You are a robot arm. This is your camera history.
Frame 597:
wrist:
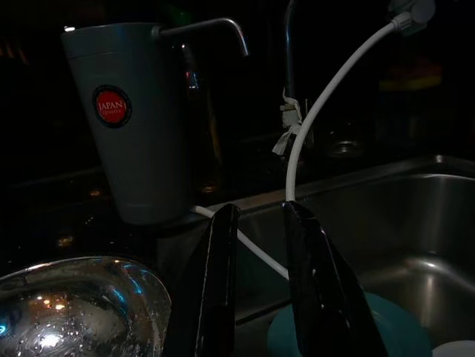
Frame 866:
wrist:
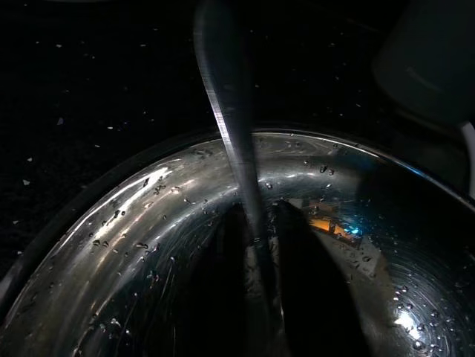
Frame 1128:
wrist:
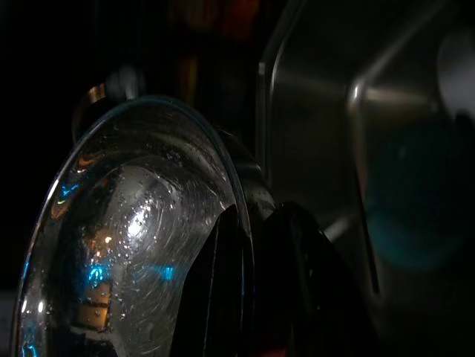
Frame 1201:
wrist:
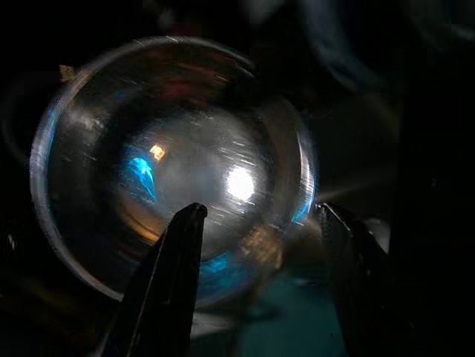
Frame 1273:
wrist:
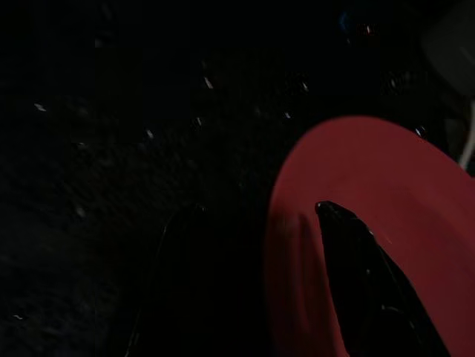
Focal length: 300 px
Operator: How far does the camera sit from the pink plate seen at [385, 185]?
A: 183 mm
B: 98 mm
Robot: A
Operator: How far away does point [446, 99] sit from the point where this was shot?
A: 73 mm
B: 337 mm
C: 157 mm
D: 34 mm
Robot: B
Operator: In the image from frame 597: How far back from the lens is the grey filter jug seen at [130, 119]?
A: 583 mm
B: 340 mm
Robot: B
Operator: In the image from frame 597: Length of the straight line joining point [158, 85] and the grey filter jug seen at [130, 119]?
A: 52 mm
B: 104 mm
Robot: A
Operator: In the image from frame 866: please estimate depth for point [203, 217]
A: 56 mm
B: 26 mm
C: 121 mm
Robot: C
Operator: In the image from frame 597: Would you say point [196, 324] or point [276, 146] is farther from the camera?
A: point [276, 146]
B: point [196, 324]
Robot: A
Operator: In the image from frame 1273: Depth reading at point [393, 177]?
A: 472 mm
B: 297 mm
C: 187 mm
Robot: C
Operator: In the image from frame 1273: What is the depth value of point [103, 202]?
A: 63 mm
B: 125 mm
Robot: B
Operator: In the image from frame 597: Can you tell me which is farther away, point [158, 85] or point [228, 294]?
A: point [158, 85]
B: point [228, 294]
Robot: A
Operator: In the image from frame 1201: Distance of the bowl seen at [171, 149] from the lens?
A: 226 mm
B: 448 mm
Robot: A
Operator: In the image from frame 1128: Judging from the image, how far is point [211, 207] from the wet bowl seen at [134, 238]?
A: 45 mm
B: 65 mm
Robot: B
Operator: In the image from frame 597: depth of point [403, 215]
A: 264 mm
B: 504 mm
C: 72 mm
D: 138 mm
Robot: B
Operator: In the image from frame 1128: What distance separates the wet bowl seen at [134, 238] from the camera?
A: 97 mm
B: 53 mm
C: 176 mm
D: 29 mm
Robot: C
